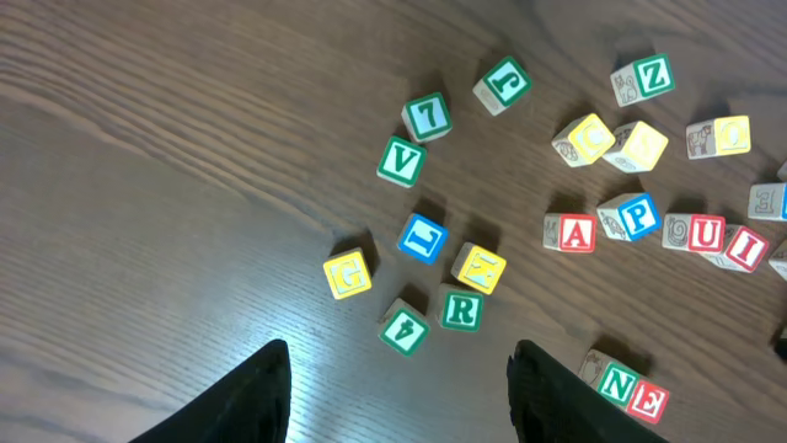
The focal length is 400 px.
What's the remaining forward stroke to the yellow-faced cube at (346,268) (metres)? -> 0.187 metres.
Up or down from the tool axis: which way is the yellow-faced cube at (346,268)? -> Down.
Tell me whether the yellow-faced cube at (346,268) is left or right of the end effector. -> Left.
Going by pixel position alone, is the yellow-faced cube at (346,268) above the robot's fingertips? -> Yes.
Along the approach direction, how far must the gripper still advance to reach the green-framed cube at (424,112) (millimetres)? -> 239 millimetres.
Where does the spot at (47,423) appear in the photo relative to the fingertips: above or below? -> Below.
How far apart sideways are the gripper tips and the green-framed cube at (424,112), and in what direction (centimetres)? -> Right by 2.2 centimetres.
